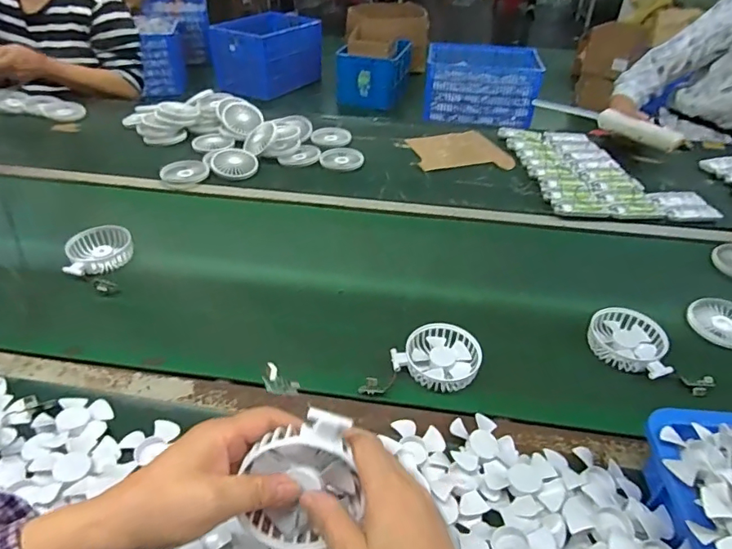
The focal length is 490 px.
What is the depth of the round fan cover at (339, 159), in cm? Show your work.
Endpoints: (318, 159), (364, 159)
Actual size ≈ 9.6 cm
Size in pixels = 364 - 318 = 46 px
Depth = focal length · actual size / size in pixels = 490 · 9.6 / 46 = 102.3 cm
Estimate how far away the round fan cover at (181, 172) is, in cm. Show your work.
Endpoints: (159, 173), (210, 171)
Actual size ≈ 9.9 cm
Size in pixels = √((210 - 159)² + (173 - 171)²) = 51 px
Depth = focal length · actual size / size in pixels = 490 · 9.9 / 51 = 95.1 cm
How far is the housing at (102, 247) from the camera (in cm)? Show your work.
Endpoints: (64, 250), (133, 250)
Actual size ≈ 10.5 cm
Size in pixels = 133 - 64 = 69 px
Depth = focal length · actual size / size in pixels = 490 · 10.5 / 69 = 74.6 cm
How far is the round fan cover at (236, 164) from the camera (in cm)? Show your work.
Endpoints: (208, 164), (259, 164)
Actual size ≈ 9.9 cm
Size in pixels = 259 - 208 = 51 px
Depth = focal length · actual size / size in pixels = 490 · 9.9 / 51 = 95.1 cm
